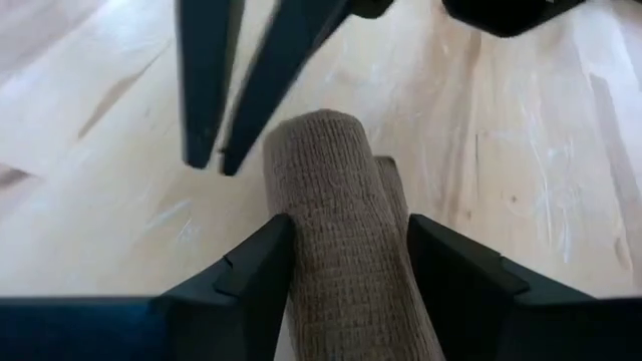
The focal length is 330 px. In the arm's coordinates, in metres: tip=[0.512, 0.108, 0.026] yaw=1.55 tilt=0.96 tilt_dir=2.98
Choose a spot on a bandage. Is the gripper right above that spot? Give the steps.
Bandage: at (341, 231)
Spot straight below the gripper: (350, 233)
Error right in the picture ≈ -0.004 m
Error up in the picture ≈ -0.001 m
Picture right, in the arm's axes = (cos(yaw), sin(yaw)) = (cos(1.55), sin(1.55)) = (0.021, 1.000)
Picture up, in the arm's axes = (-sin(yaw), cos(yaw)) = (-1.000, 0.021)
Move = error right × picture right + error up × picture up = -0.004 × (0.021, 1.000) + (-0.001) × (-1.000, 0.021) = (0.001, -0.004) m
Target = tip + move = (0.512, 0.108) + (0.001, -0.004) = (0.513, 0.104) m
Length of the move = √(0.001² + (-0.004)²) = 0.004 m
Lined up (within 0.02 m)? 0.004 < 0.02, so yes
